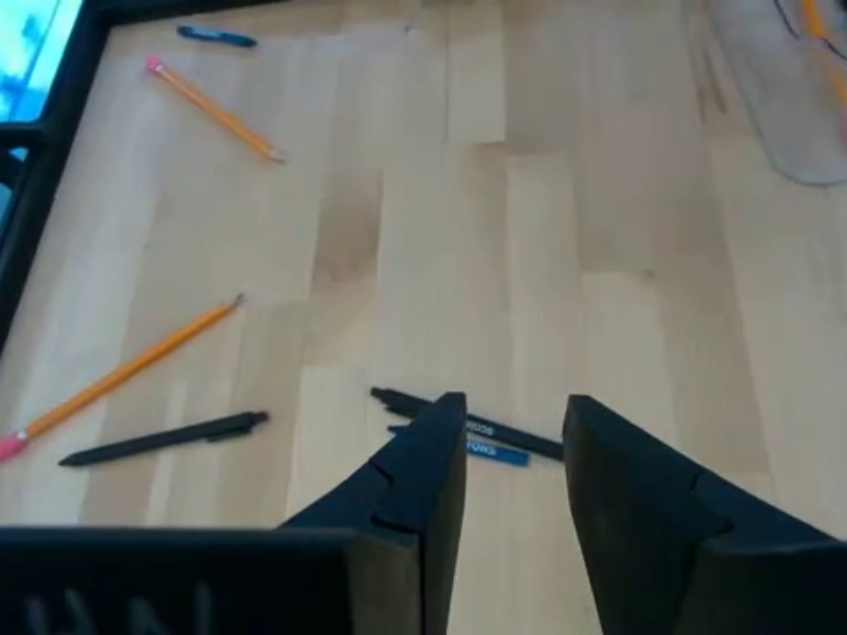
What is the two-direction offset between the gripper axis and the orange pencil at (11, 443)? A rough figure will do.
left 32 cm, then down 16 cm
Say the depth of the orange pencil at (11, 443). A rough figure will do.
39 cm
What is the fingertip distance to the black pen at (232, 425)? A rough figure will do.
31 cm
